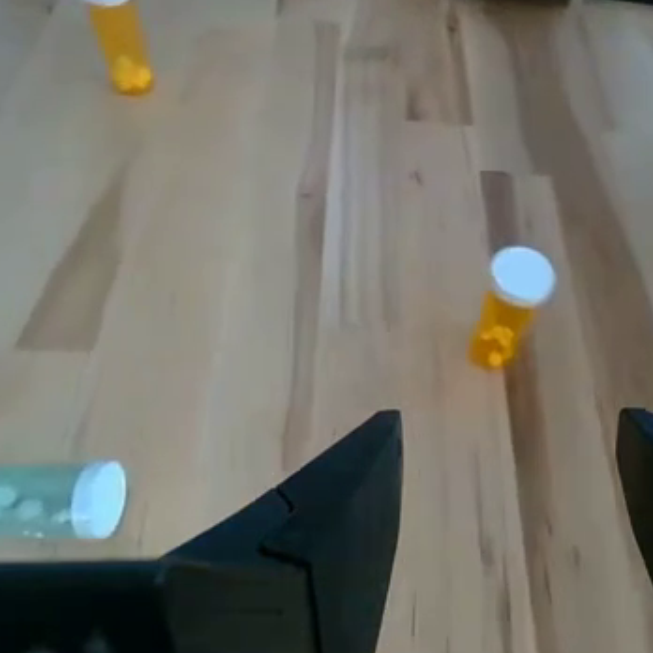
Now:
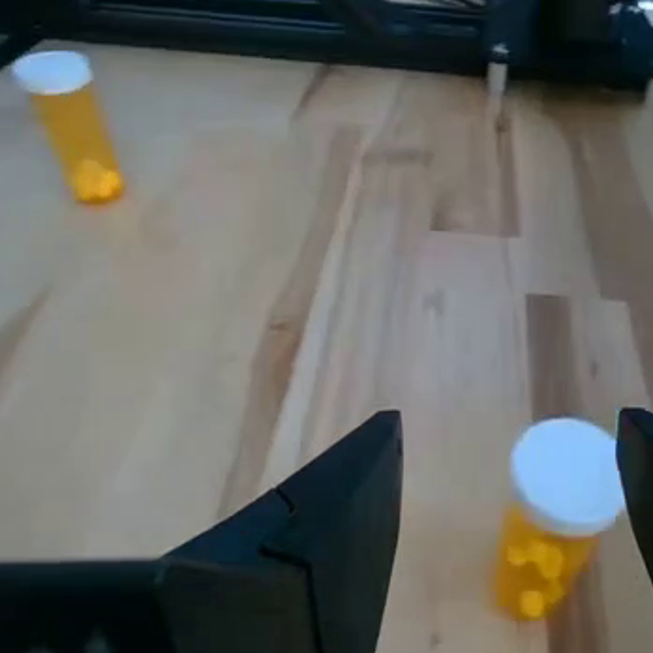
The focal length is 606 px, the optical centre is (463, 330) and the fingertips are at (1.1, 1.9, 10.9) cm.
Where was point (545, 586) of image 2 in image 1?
[502, 350]
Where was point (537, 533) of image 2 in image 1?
[500, 312]
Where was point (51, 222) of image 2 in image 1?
[101, 111]
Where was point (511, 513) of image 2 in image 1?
[486, 299]
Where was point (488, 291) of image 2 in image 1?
[454, 170]
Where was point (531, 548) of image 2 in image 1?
[493, 330]
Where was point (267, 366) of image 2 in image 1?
[305, 223]
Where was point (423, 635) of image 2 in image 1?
[431, 377]
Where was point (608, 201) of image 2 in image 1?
[538, 95]
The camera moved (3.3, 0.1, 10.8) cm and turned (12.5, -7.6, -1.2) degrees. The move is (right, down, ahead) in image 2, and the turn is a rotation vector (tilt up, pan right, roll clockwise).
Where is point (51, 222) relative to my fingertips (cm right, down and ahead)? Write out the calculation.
Match in image 1: (101, 111)
Lens distortion: small
Corrected for the turn = (101, 111) rotated by (-12.5, 7.6, 1.2) degrees = (220, 255)
Parallax in x = 220 − 51 = 169 px
Pixels from centre = 220 − 463 = -243 px
Depth = (focal length × move right − pixels from centre × move ahead) ÷ parallax = (606 × 3.3 − (-243) × 10.8) ÷ 169 = (1999.8 − (-2624.4)) ÷ 169 = 4624.2 ÷ 169 = 27.4 cm
Right of the camera ≈ -18.9 cm
Down from the camera ≈ -4.9 cm
From the fingertips = (right, down, depth) − fingertips = (-18.9, -4.9, 27.4) − (1.1, 1.9, 10.9) = (-20.0, -6.8, 16.5) cm
Between the fingers? no
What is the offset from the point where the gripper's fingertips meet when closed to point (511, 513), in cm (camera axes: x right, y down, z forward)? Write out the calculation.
Match in image 1: (486, 299)
Lens distortion: small
Corrected for the turn = (486, 299) rotated by (-12.5, 7.6, 1.2) degrees = (568, 434)
Parallax in y = 434 − 513 = -79 px
Pixels from centre = 434 − 330 = 104 px
Depth = (focal length × move down − pixels from centre × move ahead) ÷ parallax = (606 × 0.1 − 104 × 10.8) ÷ (-79) = (60.6 − 1123.2) ÷ (-79) = -1062.6 ÷ (-79) = 13.5 cm
Right of the camera = (x − centre x) × depth ÷ focal length = (511 − 463) × 13.5 ÷ 606 = 1.1 cm
Down from the camera = (y − centre y) × depth ÷ focal length = (513 − 330) × 13.5 ÷ 606 = 4.1 cm
From the fingertips = (right, down, depth) − fingertips = (1.1, 4.1, 13.5) − (1.1, 1.9, 10.9) = (0.0, 2.2, 2.6) cm
Between the fingers? no
